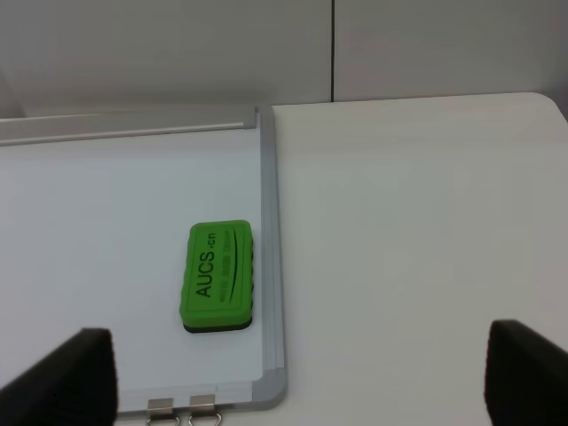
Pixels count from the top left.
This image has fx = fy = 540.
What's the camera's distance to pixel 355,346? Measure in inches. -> Estimated at 17.0in.
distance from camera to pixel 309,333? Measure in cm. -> Its depth is about 44.2cm.
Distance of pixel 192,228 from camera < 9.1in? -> no
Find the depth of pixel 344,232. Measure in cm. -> Somewhere near 51.8cm.
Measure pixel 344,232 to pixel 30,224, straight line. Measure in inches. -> Straight line: 12.2in.
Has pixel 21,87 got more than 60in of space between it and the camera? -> no
